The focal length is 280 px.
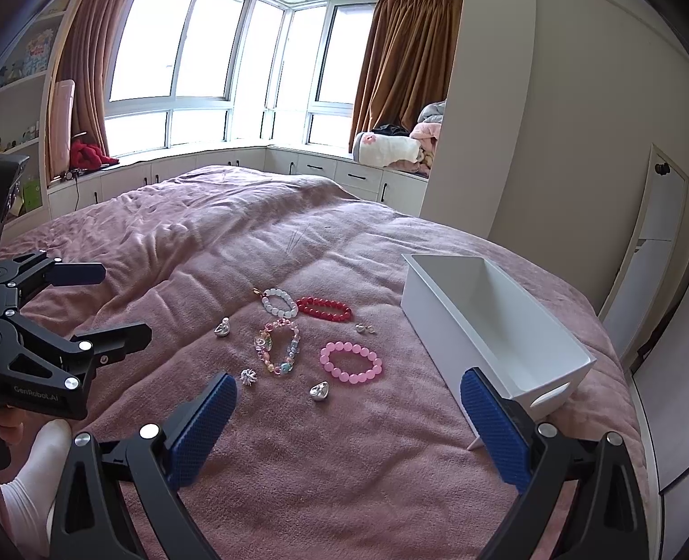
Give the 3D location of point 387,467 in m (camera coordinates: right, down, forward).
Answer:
(0.041, 0.181, 0.222)

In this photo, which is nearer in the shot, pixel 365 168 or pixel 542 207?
pixel 542 207

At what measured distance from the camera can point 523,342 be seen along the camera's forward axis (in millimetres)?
357

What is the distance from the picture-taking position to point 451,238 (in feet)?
2.509

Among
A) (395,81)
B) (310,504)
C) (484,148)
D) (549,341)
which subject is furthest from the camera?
(395,81)

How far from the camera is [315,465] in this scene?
0.725 feet

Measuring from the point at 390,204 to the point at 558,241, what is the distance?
1.073 m

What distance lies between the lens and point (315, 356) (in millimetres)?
345

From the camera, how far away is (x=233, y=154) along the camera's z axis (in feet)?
5.942

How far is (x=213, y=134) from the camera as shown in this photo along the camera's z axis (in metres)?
2.185

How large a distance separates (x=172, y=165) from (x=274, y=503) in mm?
1858

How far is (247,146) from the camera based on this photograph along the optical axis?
1.899 metres

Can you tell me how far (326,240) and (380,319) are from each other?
0.868ft

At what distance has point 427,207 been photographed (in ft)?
4.411

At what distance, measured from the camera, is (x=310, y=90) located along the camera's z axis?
2.245 m

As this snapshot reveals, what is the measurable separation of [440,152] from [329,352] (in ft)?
3.972

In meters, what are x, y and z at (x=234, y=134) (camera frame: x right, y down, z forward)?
(-1.119, -1.488, 2.389)

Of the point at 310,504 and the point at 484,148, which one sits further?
the point at 484,148

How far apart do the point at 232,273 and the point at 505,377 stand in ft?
1.366

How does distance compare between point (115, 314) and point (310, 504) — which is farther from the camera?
point (115, 314)

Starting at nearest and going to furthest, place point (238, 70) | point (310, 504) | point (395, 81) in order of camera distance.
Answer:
point (310, 504), point (395, 81), point (238, 70)

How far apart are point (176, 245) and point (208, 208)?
0.176 meters

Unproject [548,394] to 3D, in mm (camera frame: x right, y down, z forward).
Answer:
(230, 126, 229)
